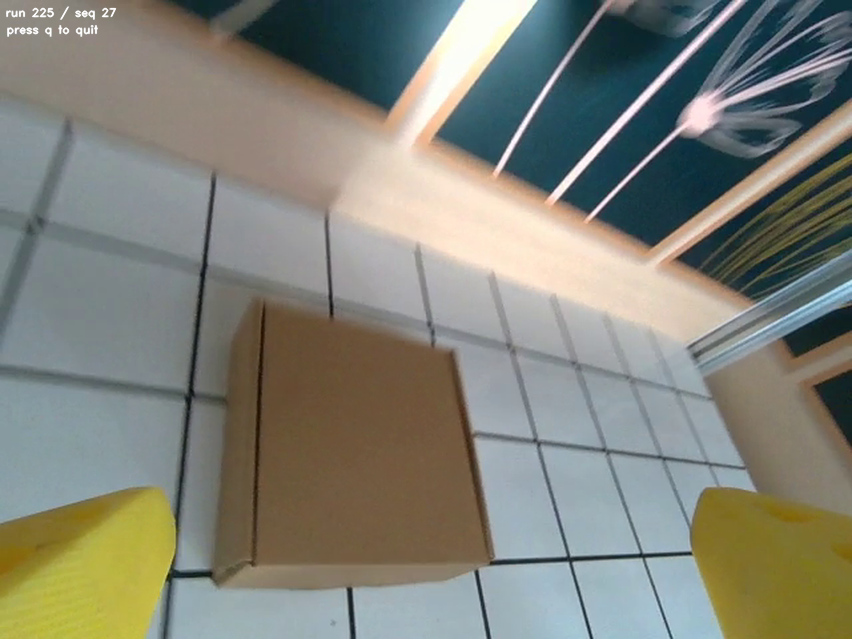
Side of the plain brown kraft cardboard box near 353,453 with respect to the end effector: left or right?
Left.
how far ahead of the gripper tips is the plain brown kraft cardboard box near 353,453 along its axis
16.5 centimetres.
